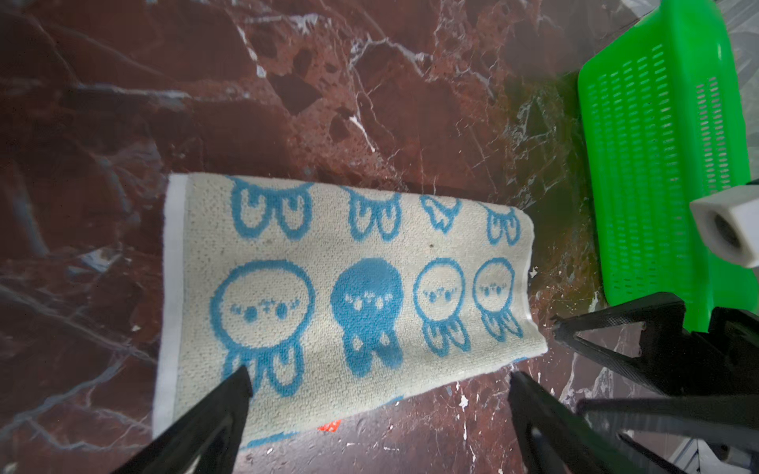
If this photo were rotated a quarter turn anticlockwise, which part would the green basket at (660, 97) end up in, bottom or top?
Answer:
top
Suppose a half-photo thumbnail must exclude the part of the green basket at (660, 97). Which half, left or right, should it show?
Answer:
left
